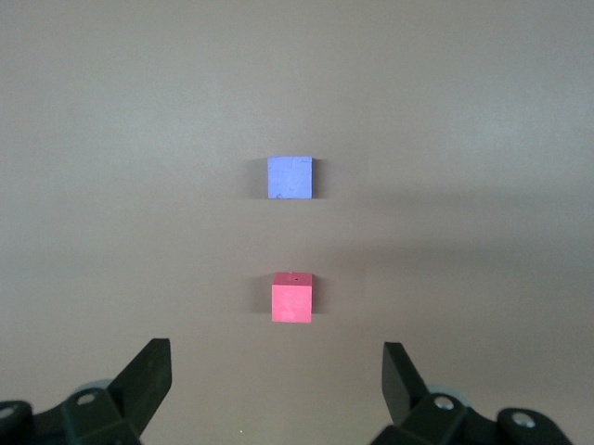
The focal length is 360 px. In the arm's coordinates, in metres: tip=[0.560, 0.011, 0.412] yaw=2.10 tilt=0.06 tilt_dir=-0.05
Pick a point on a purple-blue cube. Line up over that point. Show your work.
Purple-blue cube: at (290, 171)
Spot straight below the gripper: (301, 230)
Error right in the image ≈ -0.013 m
Error up in the image ≈ 0.092 m
Image right, in the arm's axes = (cos(yaw), sin(yaw)) = (cos(2.10), sin(2.10)) = (-0.505, 0.863)
Image up, in the arm's axes = (-sin(yaw), cos(yaw)) = (-0.863, -0.505)
Move = error right × image right + error up × image up = -0.013 × (-0.505, 0.863) + 0.092 × (-0.863, -0.505) = (-0.073, -0.058) m
Target = tip + move = (0.560, 0.011) + (-0.073, -0.058) = (0.487, -0.047) m
Distance to move = √((-0.073)² + (-0.058)²) = 0.093 m
Lined up already (within 0.02 m)? 0.093 ≥ 0.02, so no
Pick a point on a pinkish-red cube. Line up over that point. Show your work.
Pinkish-red cube: at (291, 286)
Spot straight below the gripper: (301, 230)
Error right in the image ≈ -0.015 m
Error up in the image ≈ -0.077 m
Image right, in the arm's axes = (cos(yaw), sin(yaw)) = (cos(2.10), sin(2.10)) = (-0.505, 0.863)
Image up, in the arm's axes = (-sin(yaw), cos(yaw)) = (-0.863, -0.505)
Move = error right × image right + error up × image up = -0.015 × (-0.505, 0.863) + (-0.077) × (-0.863, -0.505) = (0.074, 0.026) m
Target = tip + move = (0.560, 0.011) + (0.074, 0.026) = (0.634, 0.037) m
Distance to move = √(0.074² + 0.026²) = 0.078 m
Lined up already (within 0.02 m)? 0.078 ≥ 0.02, so no
